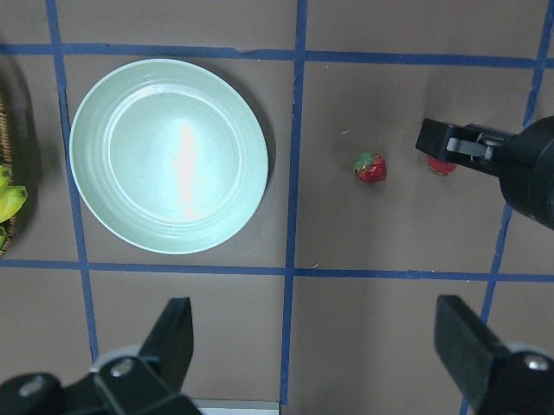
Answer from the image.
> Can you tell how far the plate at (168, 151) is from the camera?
about 16.7 inches
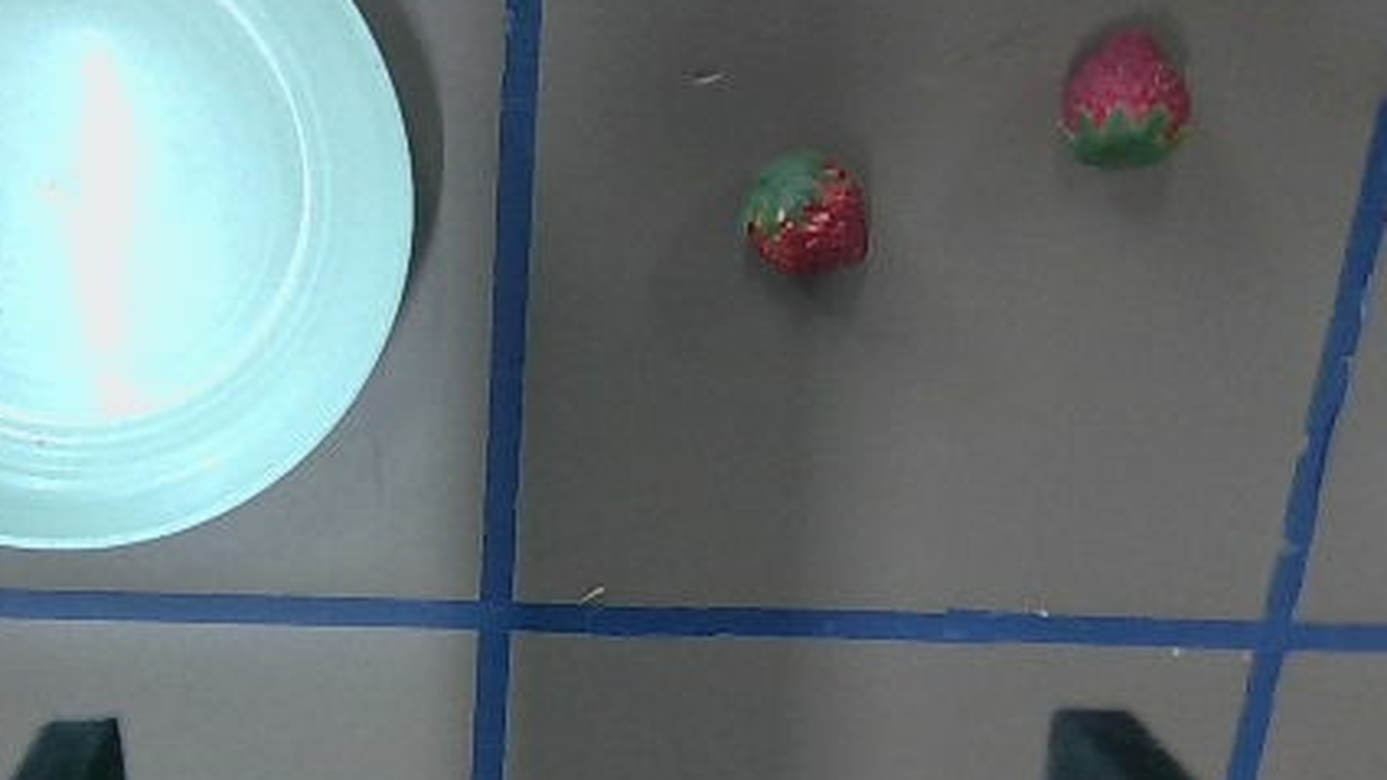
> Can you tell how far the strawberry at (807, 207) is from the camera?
about 15.8 inches
